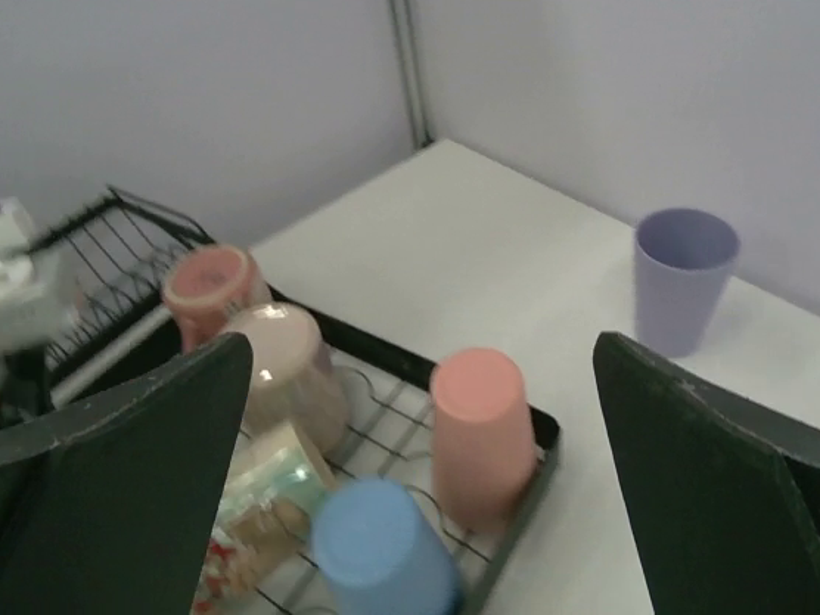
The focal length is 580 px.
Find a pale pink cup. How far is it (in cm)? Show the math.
Position in the image: (484, 438)
Edge pixels: (432, 441), (532, 439)
Span in the image = √((532 − 432)² + (441 − 439)²) = 100 px
Physical span ≈ 6.9 cm
Depth = focal length × physical span ÷ span in the image = 580 × 6.9 ÷ 100 = 40.0 cm
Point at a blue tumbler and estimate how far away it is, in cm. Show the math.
Position in the image: (385, 564)
Edge pixels: (328, 581), (435, 532)
Span in the image = √((435 − 328)² + (581 − 532)²) = 118 px
Physical span ≈ 6.4 cm
Depth = focal length × physical span ÷ span in the image = 580 × 6.4 ÷ 118 = 31.5 cm
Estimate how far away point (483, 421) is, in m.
0.362
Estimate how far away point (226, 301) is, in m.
0.492
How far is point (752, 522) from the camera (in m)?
0.079
